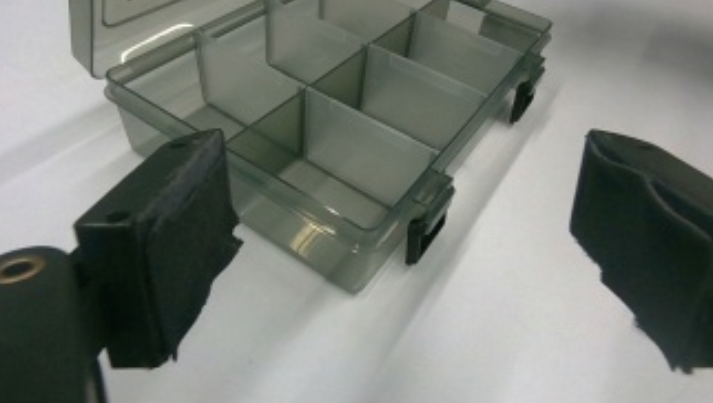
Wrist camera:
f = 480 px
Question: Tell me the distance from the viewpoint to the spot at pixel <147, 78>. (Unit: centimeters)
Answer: 20.5

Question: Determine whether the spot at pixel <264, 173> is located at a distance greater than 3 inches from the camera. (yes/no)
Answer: yes

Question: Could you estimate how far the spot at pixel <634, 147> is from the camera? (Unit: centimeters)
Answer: 9.0

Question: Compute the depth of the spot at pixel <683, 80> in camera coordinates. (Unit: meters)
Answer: 0.326

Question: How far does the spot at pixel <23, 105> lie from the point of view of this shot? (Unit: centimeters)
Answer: 23.4

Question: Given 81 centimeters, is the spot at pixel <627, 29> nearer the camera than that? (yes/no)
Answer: yes

